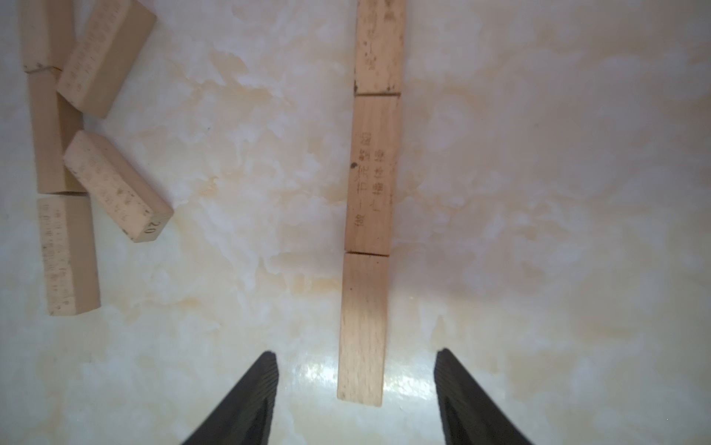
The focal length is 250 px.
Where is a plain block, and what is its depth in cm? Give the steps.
Position in the image: (132, 203)
Endpoints: (73, 139), (159, 232)
Span in pixels = sqrt((159 - 73)^2 + (232 - 139)^2) = 127 px
True span: about 7.8 cm
Distance from the camera = focal length * true span / span in pixels = 250 * 7.8 / 127 = 15.4 cm
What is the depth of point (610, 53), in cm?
12.0
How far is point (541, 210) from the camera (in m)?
0.128
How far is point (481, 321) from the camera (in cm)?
13.5
